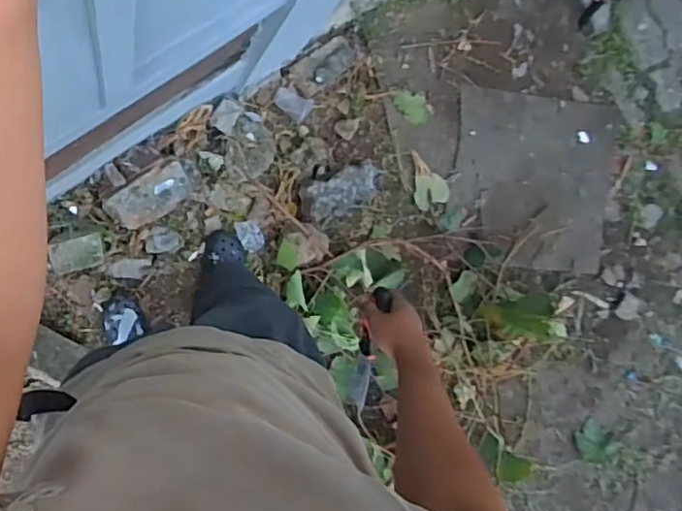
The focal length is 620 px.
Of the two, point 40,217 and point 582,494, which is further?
point 582,494

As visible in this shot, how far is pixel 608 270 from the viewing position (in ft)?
7.032

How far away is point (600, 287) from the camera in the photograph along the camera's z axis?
2127 mm

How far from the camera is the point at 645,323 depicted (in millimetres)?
2196

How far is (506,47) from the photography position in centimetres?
192.4

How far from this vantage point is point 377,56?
1714 millimetres

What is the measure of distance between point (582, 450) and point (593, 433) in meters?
0.066

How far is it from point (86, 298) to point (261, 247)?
0.468 m

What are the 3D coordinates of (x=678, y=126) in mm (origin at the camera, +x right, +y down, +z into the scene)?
(987, -387, 2127)

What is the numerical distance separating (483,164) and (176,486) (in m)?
1.696

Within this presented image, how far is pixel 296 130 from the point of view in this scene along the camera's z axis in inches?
63.36

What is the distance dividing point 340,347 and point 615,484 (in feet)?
3.730

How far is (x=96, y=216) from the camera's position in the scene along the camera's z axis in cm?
138.5

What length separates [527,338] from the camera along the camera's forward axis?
1822 mm

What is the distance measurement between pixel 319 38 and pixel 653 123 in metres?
1.106

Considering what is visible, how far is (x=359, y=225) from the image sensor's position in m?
1.735

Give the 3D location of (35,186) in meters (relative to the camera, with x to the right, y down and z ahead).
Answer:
(-0.173, -0.040, 0.325)

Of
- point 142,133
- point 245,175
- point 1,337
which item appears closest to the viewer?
point 1,337

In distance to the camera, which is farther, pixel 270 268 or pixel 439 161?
pixel 439 161

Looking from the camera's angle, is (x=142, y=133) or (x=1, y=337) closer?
(x=1, y=337)

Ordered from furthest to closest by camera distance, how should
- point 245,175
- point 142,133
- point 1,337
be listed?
point 245,175, point 142,133, point 1,337

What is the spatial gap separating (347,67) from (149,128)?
22.18 inches

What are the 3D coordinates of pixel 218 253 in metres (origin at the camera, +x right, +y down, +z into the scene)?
(-0.311, -0.005, 1.533)
